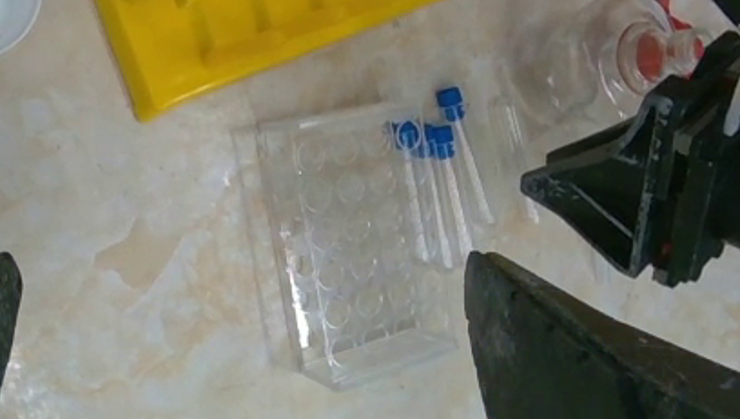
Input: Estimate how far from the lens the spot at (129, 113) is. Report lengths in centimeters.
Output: ~35.0 centimetres
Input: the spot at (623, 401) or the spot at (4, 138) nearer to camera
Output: the spot at (623, 401)
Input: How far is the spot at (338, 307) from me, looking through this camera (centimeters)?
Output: ~41.7 centimetres
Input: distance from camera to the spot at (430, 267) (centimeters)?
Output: ~44.9 centimetres
